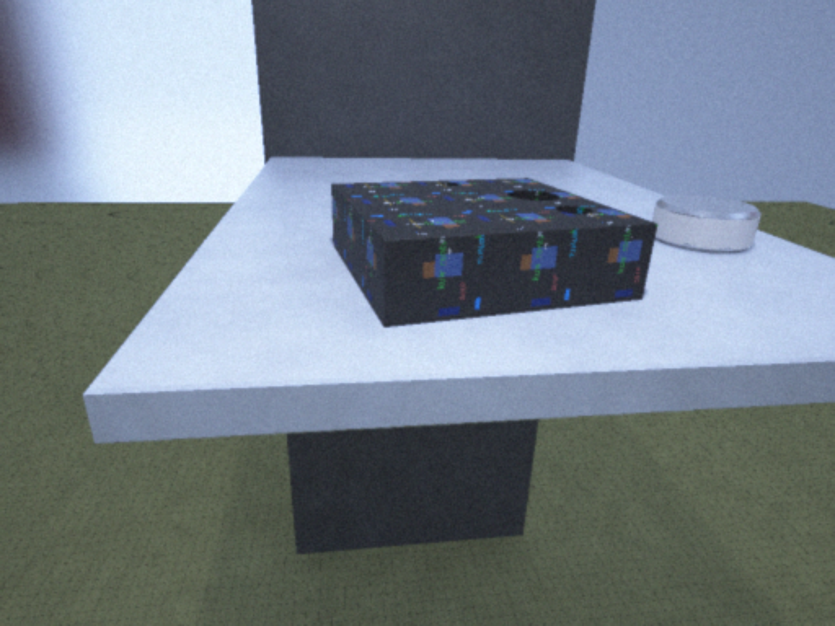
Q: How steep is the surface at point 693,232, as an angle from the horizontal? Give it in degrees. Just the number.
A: 90
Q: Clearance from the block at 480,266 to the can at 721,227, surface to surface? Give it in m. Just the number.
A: 0.107
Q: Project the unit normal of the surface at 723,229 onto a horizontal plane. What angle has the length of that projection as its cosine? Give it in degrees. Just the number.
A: 0
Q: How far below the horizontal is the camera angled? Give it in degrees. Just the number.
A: 23
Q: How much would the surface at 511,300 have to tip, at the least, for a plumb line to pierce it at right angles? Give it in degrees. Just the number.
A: 90
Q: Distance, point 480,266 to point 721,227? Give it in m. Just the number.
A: 0.261
